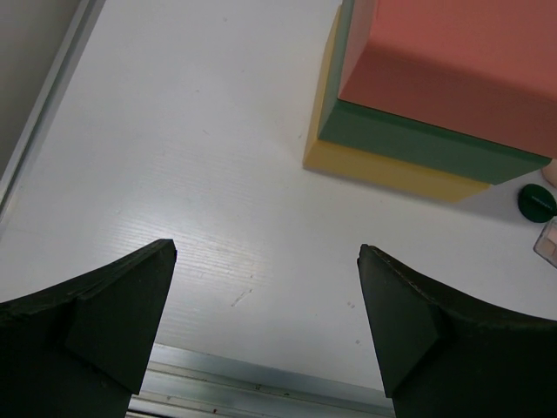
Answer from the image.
Which is closest to the camera between the spot at pixel (473, 141) and the spot at pixel (157, 200)?
=> The spot at pixel (473, 141)
Depth estimate for the spot at pixel (87, 178), please.
=> Roughly 38.4 cm
Depth reading at the spot at pixel (238, 401)?
=> Roughly 35.3 cm
Tell me the distance between the camera and the spot at pixel (308, 140).
=> Roughly 40.5 cm
The spot at pixel (135, 210) — depth?
=> Roughly 38.2 cm
Is distance camera to the spot at pixel (429, 36) smaller than 11 cm?
=> No
